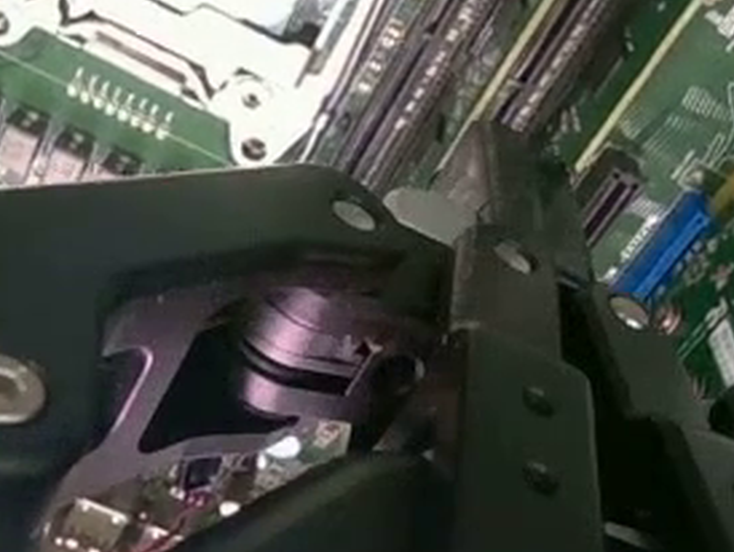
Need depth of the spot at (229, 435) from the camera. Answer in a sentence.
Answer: I'd say 109 mm.
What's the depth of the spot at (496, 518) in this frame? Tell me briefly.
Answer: Roughly 79 mm.
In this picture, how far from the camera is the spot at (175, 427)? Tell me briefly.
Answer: Approximately 107 mm.
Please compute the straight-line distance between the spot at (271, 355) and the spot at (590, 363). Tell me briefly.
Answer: Around 37 mm, point to point.
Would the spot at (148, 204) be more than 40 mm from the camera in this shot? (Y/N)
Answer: Y.
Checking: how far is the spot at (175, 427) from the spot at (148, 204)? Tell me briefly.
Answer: About 22 mm, straight-line.
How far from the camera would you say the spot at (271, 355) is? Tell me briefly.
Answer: 116 mm, roughly.
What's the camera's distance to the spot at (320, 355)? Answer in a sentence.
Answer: I'd say 117 mm.
